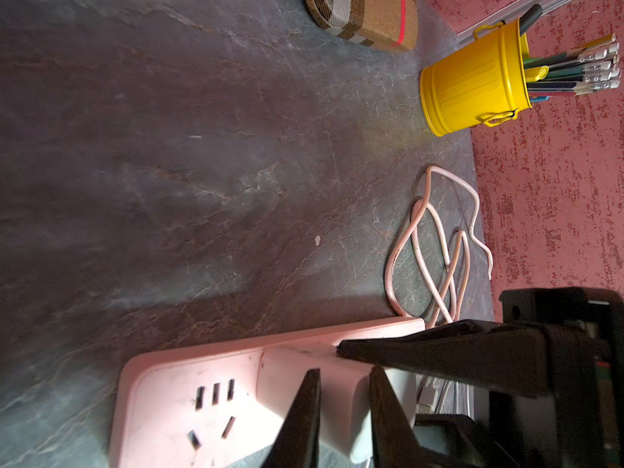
### alignment move for the plaid case at (371,22), in centimeters? Format: JSON Positive means left and down.
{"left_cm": -2.3, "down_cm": -13.6}

### Estimate how far the pink power strip at (183,377) sits to the left or right of the gripper tips. Use centimeters. Format: JSON Use signs: + is left.
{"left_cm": 6.3}

### Is the gripper going to be short of the plaid case at (371,22) even after moving 9 centimeters in the direction it points? Format: JSON
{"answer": true}

### how far forward must the claw go to be level with the pink power strip at (183,377)
Use centimeters. Format: JSON
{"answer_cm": 0.5}

### What distance is the white charging adapter at (343,393) from the robot's fingertips, in centimeters? Format: JSON
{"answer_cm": 0.6}

